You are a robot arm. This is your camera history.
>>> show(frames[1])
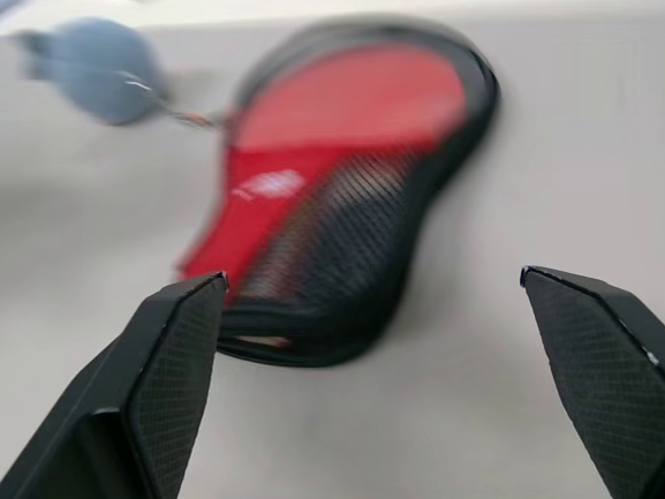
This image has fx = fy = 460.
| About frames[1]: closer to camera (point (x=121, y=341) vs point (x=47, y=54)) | point (x=121, y=341) |
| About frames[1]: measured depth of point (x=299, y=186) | 9.4 in |
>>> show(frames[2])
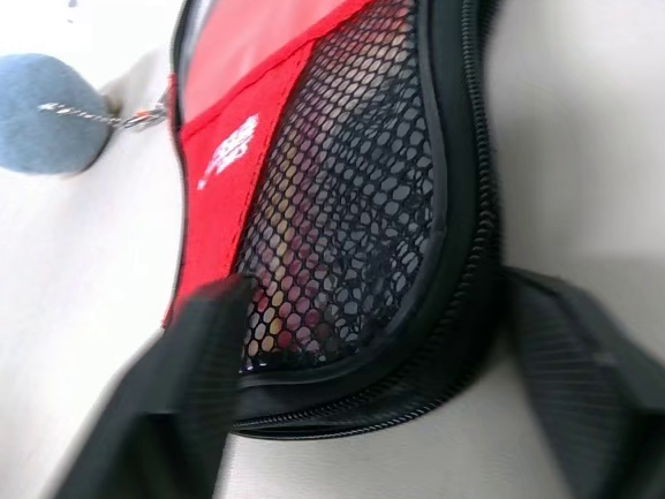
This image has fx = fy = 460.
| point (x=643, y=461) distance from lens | 2.5 in |
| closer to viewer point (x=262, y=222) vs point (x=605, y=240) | point (x=605, y=240) |
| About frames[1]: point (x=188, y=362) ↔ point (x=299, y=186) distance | 6.6 in |
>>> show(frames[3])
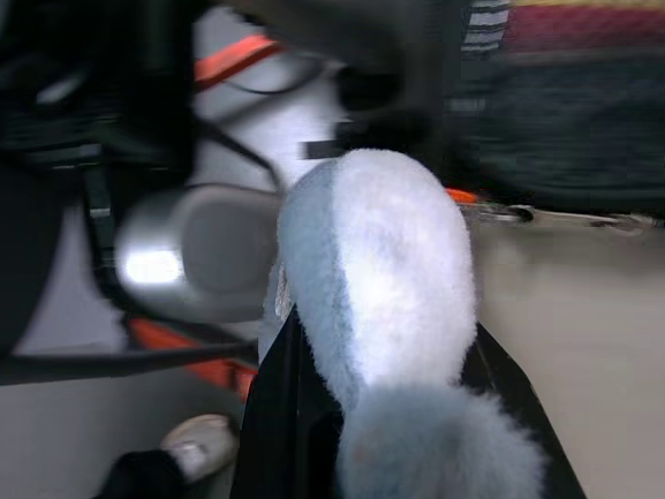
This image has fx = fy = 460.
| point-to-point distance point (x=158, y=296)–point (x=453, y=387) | 8.7 in |
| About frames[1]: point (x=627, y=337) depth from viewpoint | 2.8 in |
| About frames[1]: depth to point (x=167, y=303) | 3.1 in |
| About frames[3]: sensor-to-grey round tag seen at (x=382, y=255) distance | 2.6 in |
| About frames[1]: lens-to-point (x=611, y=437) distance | 2.9 in |
